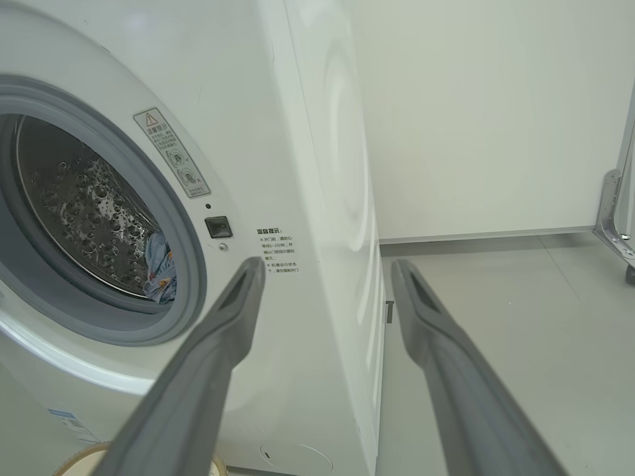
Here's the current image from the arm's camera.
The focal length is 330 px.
Prompt: How far does the camera sit from the surface at (318, 125), in cm?
Response: 28.1 centimetres

Prompt: Ranking the surface at (38, 274) and the surface at (318, 28) by distance from the camera, which comes out farther?
Response: The surface at (38, 274)

Prompt: Estimate the camera's range to the surface at (98, 211). Report lengths in cm.
Response: 61.3 centimetres

Prompt: How far back from the lens is the surface at (516, 279), in cm?
Response: 80.9 centimetres

Prompt: What's the camera's distance to the surface at (491, 258), in cm?
Response: 90.0 centimetres

Prompt: How far does the camera sit from the surface at (301, 359), in cm?
Response: 33.6 centimetres

Prompt: How far is the surface at (38, 274) located from the surface at (98, 211), in cm?
Response: 22.5 centimetres

